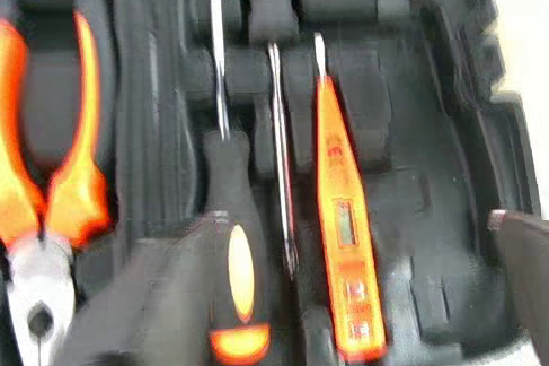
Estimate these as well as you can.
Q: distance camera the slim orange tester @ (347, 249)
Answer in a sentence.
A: Relative to the camera, the slim orange tester @ (347, 249) sits at a depth of 157 mm.
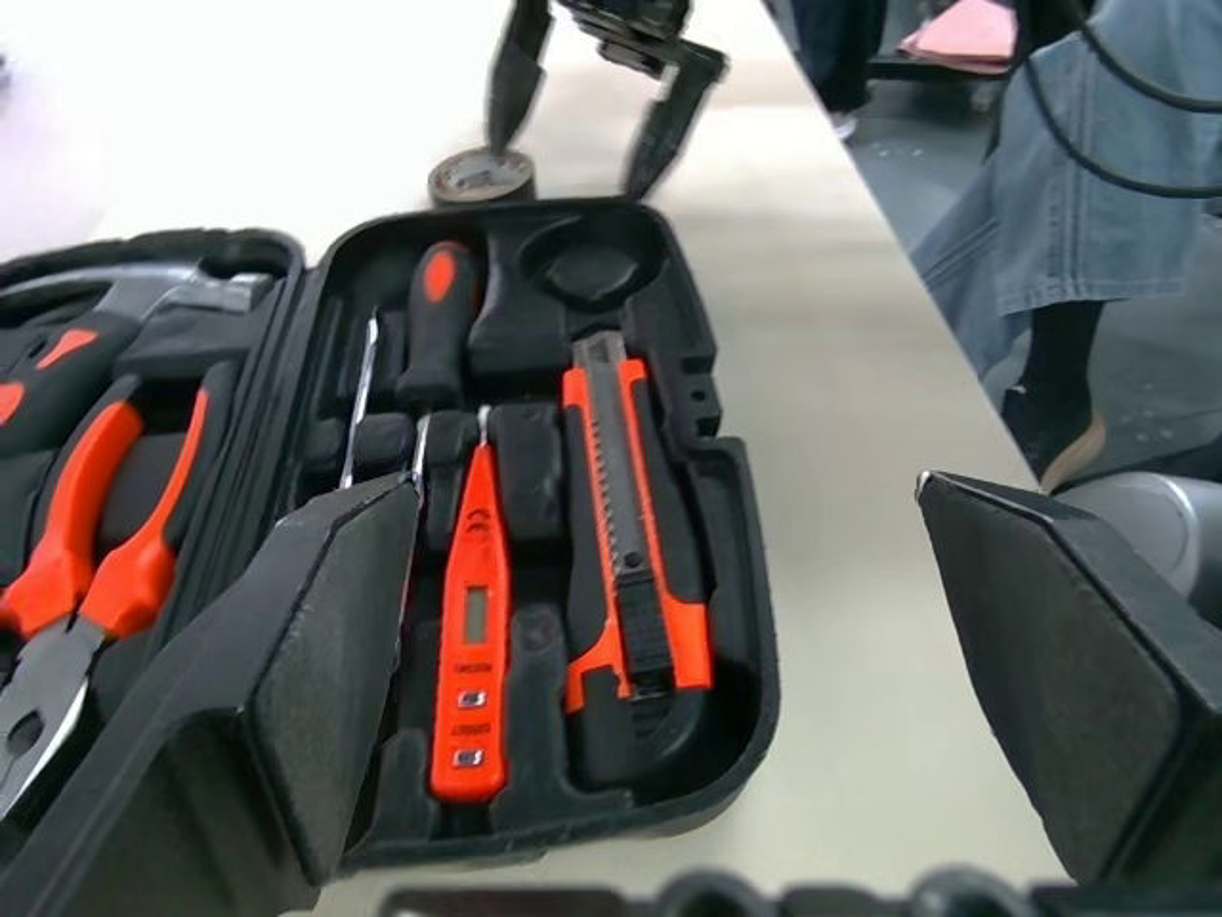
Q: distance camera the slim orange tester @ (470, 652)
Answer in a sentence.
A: Relative to the camera, the slim orange tester @ (470, 652) sits at a depth of 186 mm.
